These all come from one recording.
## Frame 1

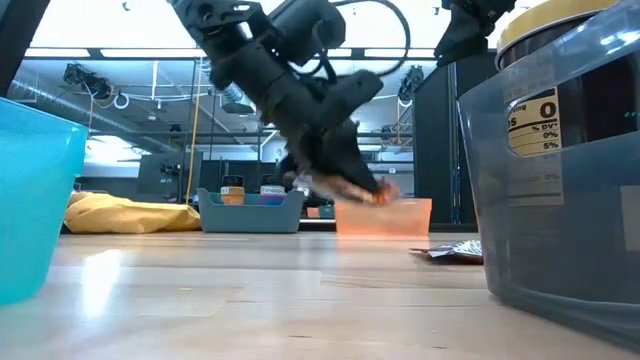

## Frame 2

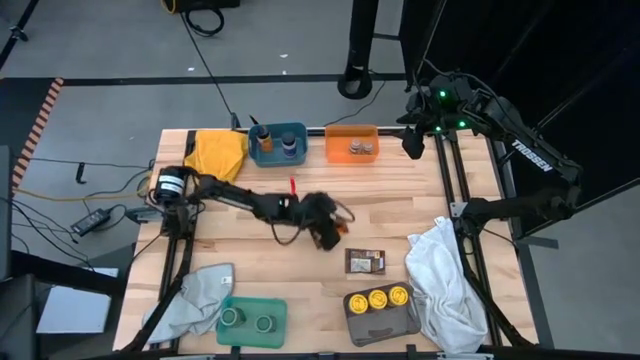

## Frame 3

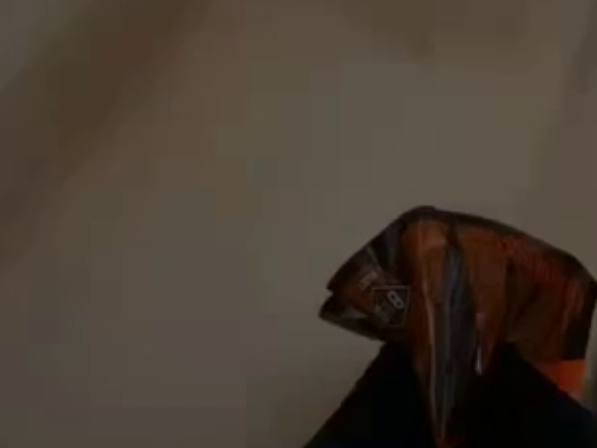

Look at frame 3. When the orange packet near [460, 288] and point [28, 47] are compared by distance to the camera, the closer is the orange packet near [460, 288].
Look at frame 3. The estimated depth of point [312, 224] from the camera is 6 inches.
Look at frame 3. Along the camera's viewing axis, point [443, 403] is 3 inches out.
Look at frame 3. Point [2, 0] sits 7 inches from the camera.
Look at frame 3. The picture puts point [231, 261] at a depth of 6 inches.
